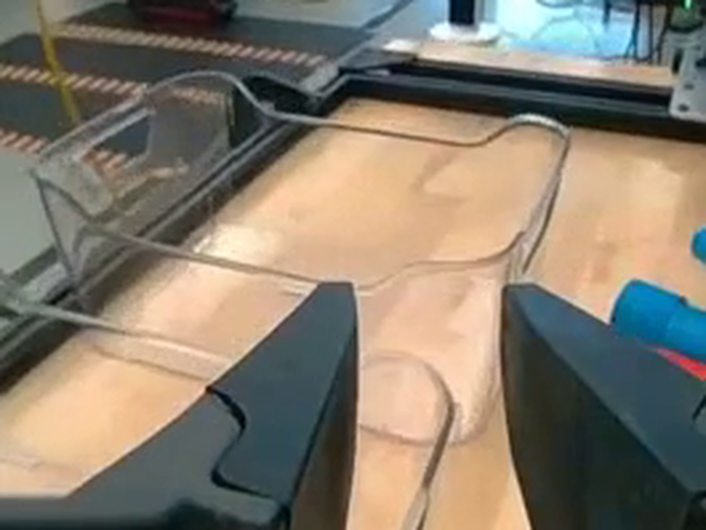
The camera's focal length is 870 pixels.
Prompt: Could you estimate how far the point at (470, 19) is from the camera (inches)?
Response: It's roughly 146.6 inches from the lens.

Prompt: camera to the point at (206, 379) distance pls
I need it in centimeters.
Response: It's 45.0 centimeters away.

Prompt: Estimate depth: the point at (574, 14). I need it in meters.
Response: About 3.803 meters from the camera.

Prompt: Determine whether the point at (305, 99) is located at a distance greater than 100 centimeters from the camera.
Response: No.

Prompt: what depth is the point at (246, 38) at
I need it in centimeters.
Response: About 376.2 centimeters.

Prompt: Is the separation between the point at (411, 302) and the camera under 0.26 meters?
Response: No.

